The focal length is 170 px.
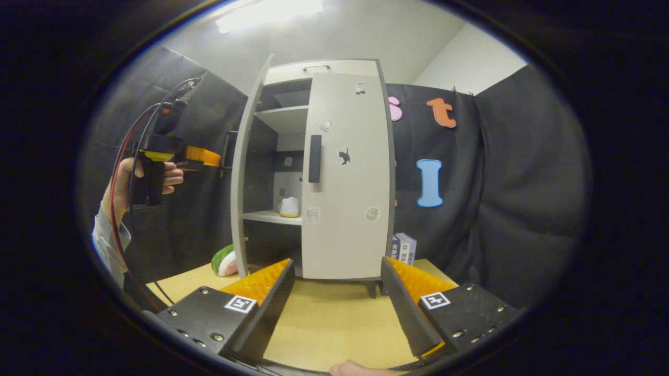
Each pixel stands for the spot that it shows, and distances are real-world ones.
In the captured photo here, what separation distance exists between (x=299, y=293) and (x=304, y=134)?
2.679 ft

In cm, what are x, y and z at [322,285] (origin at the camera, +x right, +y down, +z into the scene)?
(-4.7, 40.2, 54.6)

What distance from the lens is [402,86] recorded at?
0.92 m

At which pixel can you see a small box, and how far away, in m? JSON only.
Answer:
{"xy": [402, 246], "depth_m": 0.531}

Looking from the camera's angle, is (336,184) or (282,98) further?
(282,98)

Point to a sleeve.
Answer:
(107, 245)

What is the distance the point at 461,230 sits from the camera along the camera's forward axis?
0.87m

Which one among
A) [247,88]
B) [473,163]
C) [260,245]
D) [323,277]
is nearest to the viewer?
[323,277]

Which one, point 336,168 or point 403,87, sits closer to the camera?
point 336,168

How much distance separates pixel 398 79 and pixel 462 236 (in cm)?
241.4

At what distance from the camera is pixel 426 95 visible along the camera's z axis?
88.1 cm

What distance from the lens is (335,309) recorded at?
0.40 metres

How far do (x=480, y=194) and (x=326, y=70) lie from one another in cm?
121.2

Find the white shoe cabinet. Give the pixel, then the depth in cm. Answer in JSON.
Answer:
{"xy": [324, 68], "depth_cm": 54.9}

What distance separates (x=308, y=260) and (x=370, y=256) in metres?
0.18

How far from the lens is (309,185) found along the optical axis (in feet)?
1.48

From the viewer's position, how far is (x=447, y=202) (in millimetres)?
861

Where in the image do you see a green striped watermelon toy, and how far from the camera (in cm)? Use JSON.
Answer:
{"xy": [223, 259], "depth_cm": 54.8}

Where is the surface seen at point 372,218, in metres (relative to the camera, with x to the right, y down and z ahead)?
(0.103, 0.083, 0.452)

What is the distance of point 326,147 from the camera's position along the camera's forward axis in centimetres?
45.6

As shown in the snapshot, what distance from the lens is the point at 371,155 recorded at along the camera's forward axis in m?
0.46
